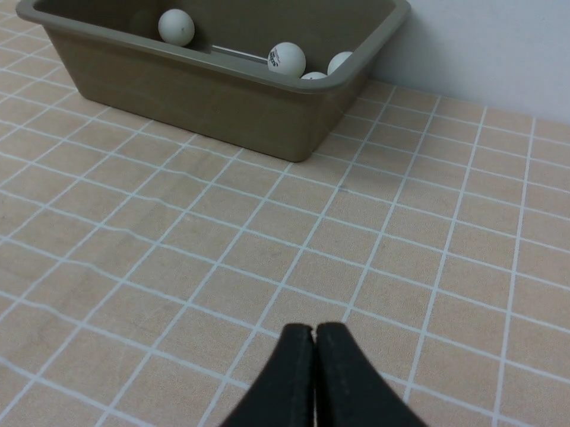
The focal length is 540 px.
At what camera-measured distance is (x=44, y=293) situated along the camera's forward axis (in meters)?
0.35

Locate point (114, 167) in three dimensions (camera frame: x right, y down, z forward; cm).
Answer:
(-14.2, -3.8, 45.4)

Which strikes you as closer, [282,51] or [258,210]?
[258,210]

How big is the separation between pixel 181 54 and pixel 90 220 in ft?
0.47

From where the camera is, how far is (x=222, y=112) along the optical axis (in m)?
0.46

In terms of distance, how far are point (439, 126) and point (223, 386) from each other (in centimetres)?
34.7

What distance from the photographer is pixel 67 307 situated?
1.115 ft

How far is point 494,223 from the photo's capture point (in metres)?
0.42

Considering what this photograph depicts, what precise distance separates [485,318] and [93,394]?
0.24 m

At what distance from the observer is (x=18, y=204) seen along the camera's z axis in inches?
16.28

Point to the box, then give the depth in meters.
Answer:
(216,104), 0.450 meters

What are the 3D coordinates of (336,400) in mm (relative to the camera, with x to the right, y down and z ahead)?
(8, 29, 83)

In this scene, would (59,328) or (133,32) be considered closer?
(59,328)

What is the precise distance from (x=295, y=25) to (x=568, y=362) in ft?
1.39

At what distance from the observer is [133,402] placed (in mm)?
292

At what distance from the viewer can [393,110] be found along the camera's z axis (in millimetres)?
551

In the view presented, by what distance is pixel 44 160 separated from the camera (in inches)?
18.00

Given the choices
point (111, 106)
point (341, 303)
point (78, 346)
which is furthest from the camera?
point (111, 106)
